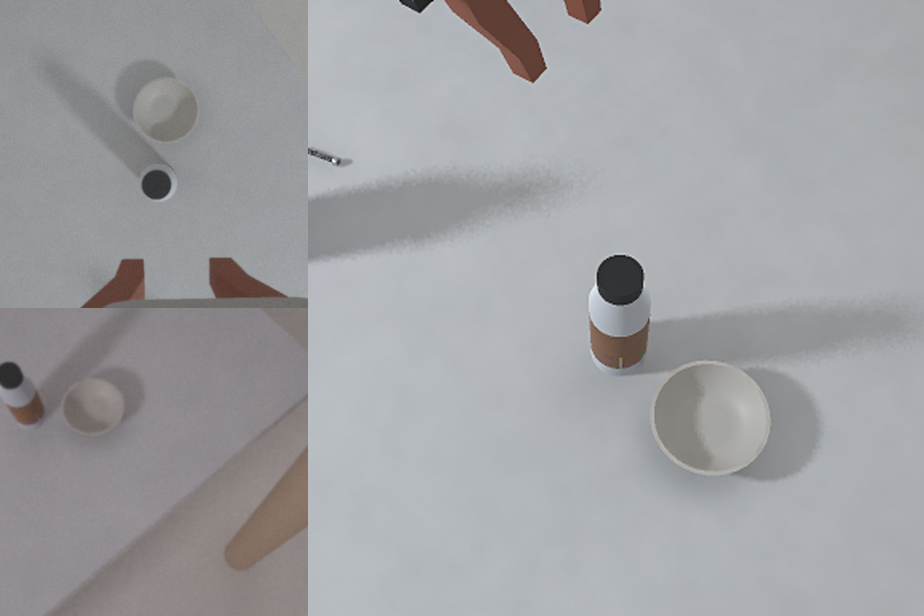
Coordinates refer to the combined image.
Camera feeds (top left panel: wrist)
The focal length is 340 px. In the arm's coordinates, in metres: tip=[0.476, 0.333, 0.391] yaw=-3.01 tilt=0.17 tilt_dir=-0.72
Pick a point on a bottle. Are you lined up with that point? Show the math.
Bottle: pixel (158, 181)
Spot straight below the gripper: (174, 193)
Offset right in the image: about -0.016 m
Offset up in the image: about 0.023 m
Image right, in the arm's axes = (cos(yaw), sin(yaw)) = (cos(-3.01), sin(-3.01)) = (-0.991, -0.131)
Image up, in the arm's axes = (-sin(yaw), cos(yaw)) = (0.131, -0.991)
Move = offset right * image right + offset up * image up = -0.016 * (-0.991, -0.131) + 0.023 * (0.131, -0.991) = (0.019, -0.021) m
New position = tip + move = (0.476, 0.333) + (0.019, -0.021) = (0.495, 0.312) m
Length of the move = sqrt(0.019^2 + (-0.021)^2) = 0.028 m
Lined up (within 0.02 m)? 0.028 >= 0.02, so no
